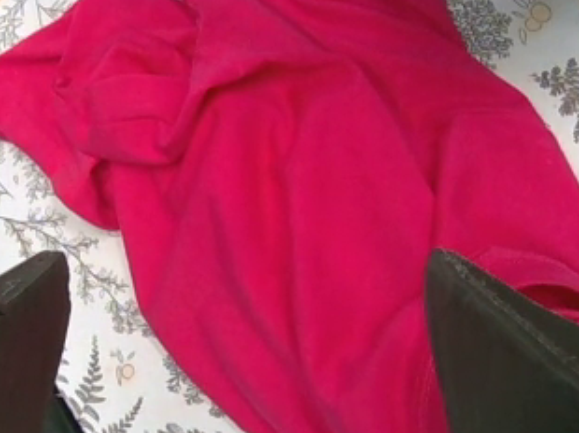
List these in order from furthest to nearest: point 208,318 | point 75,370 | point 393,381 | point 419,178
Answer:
point 75,370 → point 208,318 → point 419,178 → point 393,381

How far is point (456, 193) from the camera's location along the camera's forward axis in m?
0.335

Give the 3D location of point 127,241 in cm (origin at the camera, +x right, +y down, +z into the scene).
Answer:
(-8.6, 1.3, 38.7)

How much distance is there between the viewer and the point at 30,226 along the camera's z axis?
42.6cm

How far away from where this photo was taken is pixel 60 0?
17.96 inches

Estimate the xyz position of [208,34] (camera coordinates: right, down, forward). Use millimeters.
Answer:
(-40, -90, 359)

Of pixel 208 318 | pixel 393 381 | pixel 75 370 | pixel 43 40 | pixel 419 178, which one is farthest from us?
pixel 43 40

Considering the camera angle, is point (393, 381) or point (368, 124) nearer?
point (393, 381)

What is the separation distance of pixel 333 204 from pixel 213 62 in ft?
0.295

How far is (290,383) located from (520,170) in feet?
0.469

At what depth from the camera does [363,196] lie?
33.5cm

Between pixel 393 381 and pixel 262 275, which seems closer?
pixel 393 381

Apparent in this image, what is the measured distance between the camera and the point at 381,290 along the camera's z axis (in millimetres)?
327

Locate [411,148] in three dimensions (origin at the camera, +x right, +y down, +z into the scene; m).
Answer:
(0.058, -0.033, 0.354)

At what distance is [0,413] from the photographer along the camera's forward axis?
0.109 metres

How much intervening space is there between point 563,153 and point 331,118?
109 millimetres

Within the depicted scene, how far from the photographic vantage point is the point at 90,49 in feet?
1.372

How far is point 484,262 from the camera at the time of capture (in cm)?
30.8

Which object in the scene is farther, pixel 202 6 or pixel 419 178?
pixel 202 6

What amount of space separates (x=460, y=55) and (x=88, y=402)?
0.267 metres

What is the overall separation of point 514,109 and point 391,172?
0.070 m

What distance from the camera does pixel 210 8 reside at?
0.364 meters

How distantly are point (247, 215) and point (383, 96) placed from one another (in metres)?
0.093
